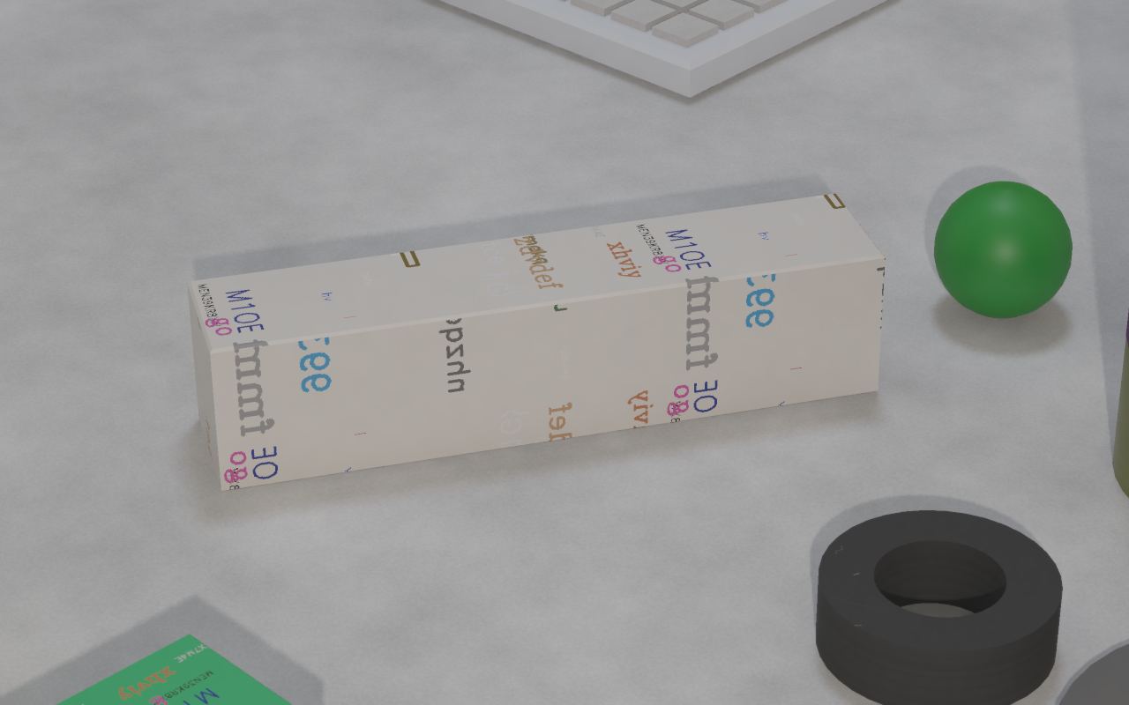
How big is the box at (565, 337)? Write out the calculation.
True size ≈ 18.9 cm
Opposite edges: (196, 387), (883, 294)
Size in the image = √((883 − 196)² + (387 − 294)²) = 693 px
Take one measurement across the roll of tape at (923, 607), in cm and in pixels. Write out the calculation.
True size ≈ 5.8 cm
Opposite edges: (817, 607), (1060, 607)
Size in the image = 1060 − 817 = 243 px
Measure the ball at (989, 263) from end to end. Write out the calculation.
True size ≈ 3.9 cm
Opposite edges: (954, 298), (1052, 201)
Size in the image = √((1052 − 954)² + (298 − 201)²) = 138 px
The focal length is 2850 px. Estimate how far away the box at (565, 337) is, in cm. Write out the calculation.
Depth = focal length × true size ÷ size in the image = 2850 × 18.9 ÷ 693 = 77.7 cm
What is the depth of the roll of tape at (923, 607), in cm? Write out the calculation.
Depth = focal length × true size ÷ size in the image = 2850 × 5.8 ÷ 243 = 68.0 cm
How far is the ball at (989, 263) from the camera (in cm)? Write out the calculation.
Depth = focal length × true size ÷ size in the image = 2850 × 3.9 ÷ 138 = 80.5 cm
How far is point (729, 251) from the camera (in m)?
0.778
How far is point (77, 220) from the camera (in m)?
0.890
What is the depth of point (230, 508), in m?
0.752
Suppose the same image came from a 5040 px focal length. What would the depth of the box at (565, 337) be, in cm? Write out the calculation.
Depth = focal length × true size ÷ size in the image = 5040 × 18.9 ÷ 693 = 137.5 cm
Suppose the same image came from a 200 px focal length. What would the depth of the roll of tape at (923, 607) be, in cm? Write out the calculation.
Depth = focal length × true size ÷ size in the image = 200 × 5.8 ÷ 243 = 4.8 cm
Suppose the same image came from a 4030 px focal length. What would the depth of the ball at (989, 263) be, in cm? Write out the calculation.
Depth = focal length × true size ÷ size in the image = 4030 × 3.9 ÷ 138 = 113.9 cm
